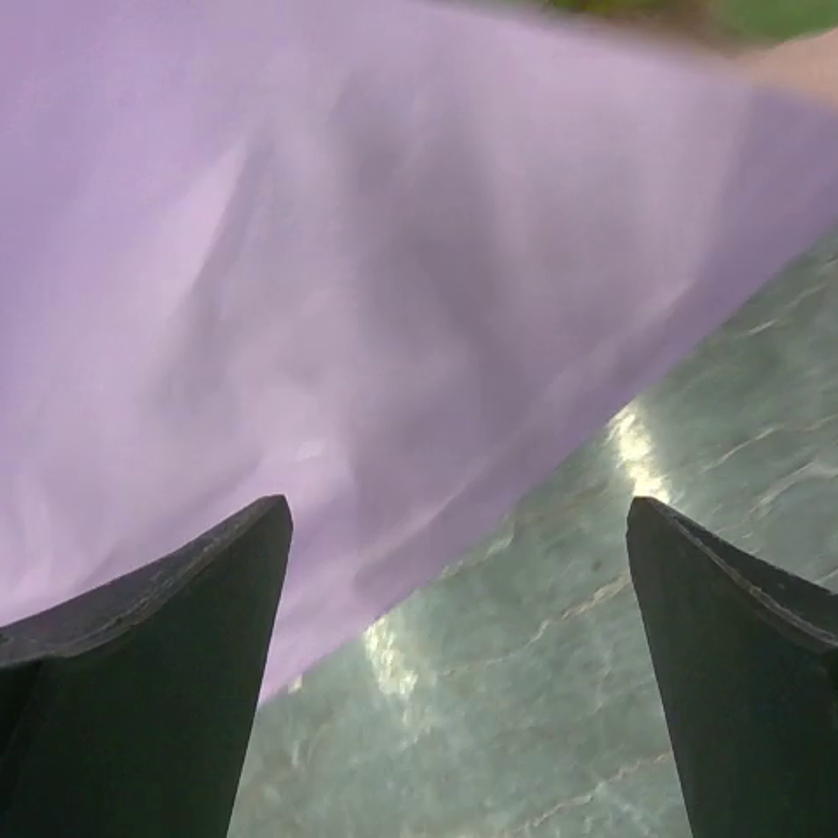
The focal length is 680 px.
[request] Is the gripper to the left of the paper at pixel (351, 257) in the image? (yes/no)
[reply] No.
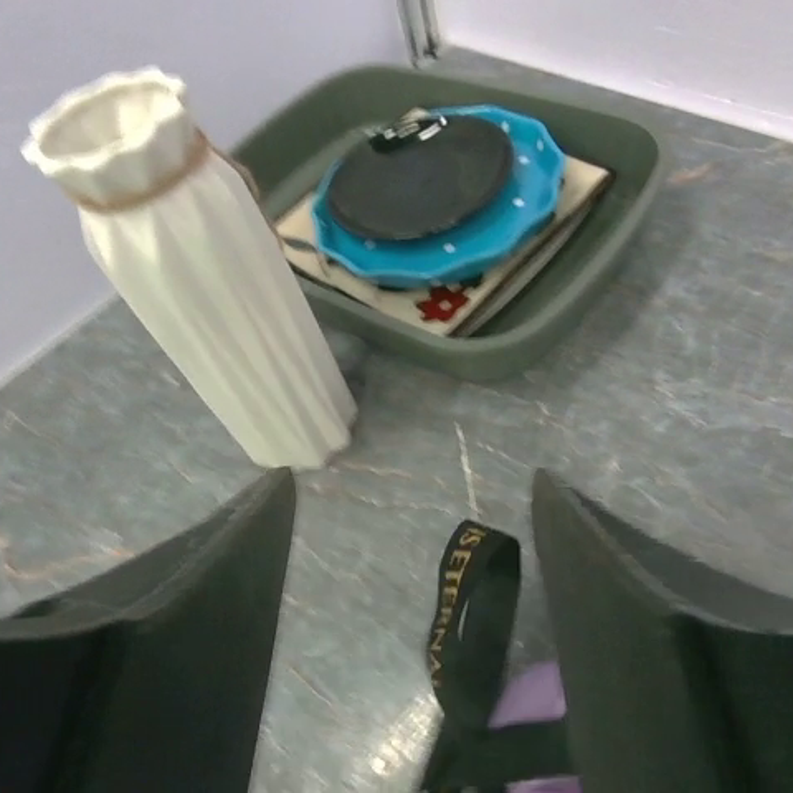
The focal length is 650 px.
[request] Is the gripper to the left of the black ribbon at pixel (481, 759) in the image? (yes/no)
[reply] Yes.
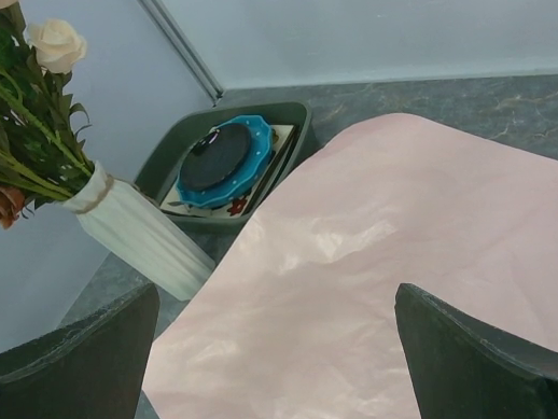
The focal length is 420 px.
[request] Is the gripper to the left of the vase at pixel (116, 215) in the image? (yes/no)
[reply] No.
